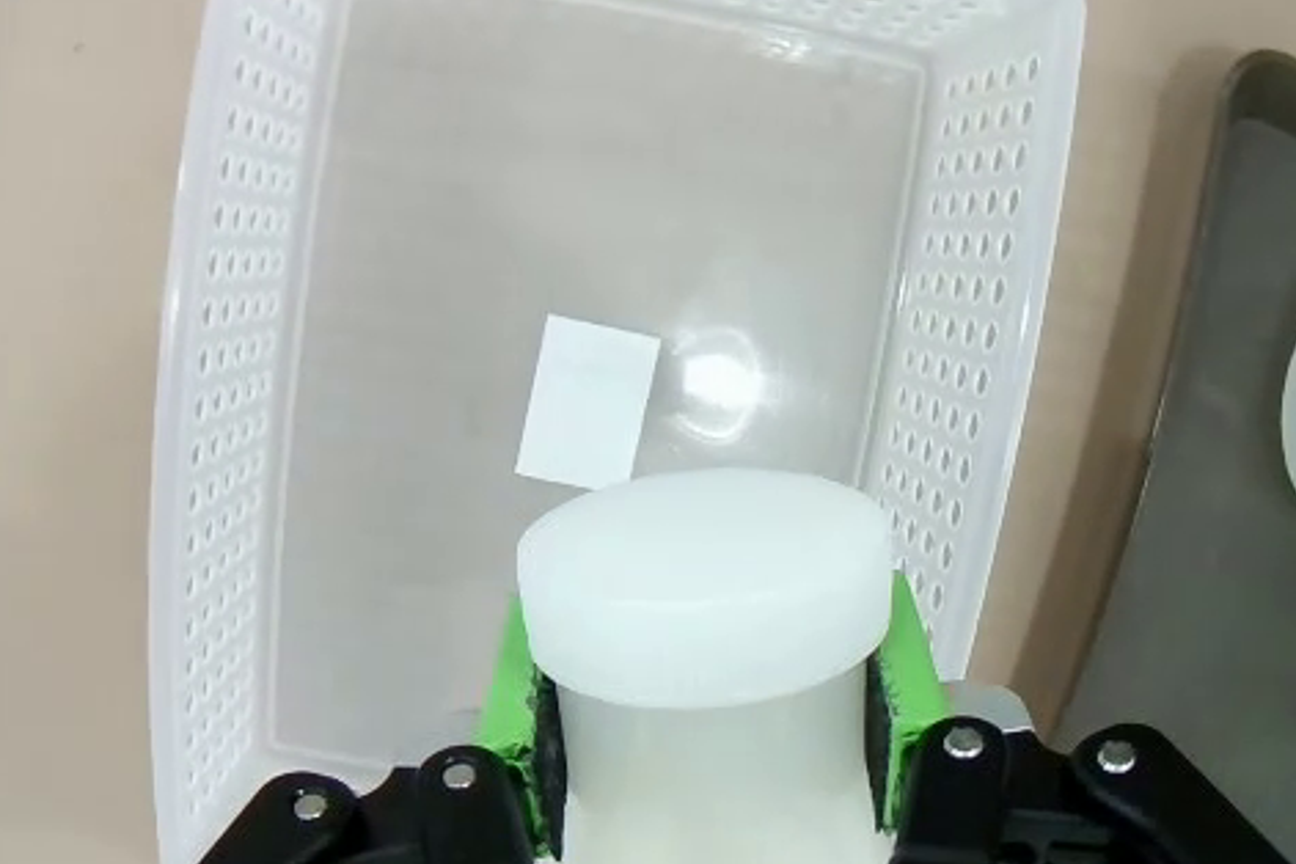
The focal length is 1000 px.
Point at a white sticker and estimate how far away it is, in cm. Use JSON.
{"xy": [592, 375], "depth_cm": 29.8}
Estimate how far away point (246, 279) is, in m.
0.251
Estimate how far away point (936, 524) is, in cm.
25.9
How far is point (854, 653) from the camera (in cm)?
11.8
